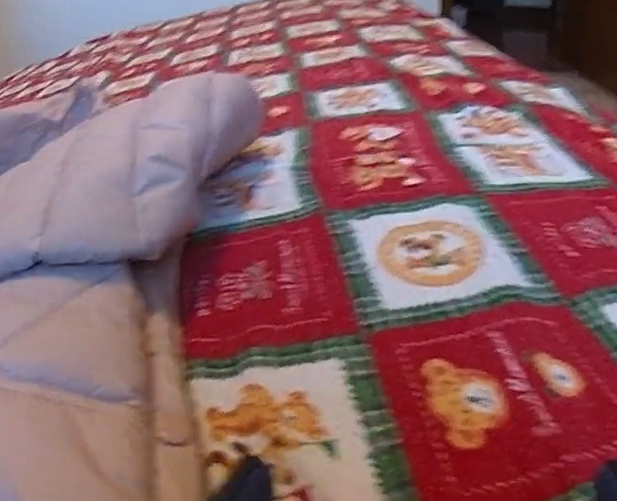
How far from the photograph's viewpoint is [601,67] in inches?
85.61

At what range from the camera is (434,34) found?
682 millimetres

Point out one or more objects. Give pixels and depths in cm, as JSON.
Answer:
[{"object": "red patchwork bedspread", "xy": [524, 295], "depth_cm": 21.4}]

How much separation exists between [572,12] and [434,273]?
9.187 ft

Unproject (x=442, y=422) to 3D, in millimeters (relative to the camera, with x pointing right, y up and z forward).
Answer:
(46, -61, 168)

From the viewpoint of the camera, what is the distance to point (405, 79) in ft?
1.622

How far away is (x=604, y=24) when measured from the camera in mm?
2047

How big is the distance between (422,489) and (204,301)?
5.77 inches

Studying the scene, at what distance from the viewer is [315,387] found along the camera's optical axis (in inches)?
7.67

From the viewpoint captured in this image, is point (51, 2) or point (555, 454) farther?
point (51, 2)

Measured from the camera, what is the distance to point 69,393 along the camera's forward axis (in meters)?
0.159

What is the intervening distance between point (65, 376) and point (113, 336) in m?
0.028

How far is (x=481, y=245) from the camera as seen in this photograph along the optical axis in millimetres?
251

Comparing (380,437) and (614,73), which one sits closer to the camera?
(380,437)

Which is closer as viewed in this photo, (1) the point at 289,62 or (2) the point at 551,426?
(2) the point at 551,426

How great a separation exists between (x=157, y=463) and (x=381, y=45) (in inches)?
23.66

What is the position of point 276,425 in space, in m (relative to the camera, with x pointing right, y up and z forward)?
(-0.014, -0.065, 0.183)

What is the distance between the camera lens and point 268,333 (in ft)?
0.739
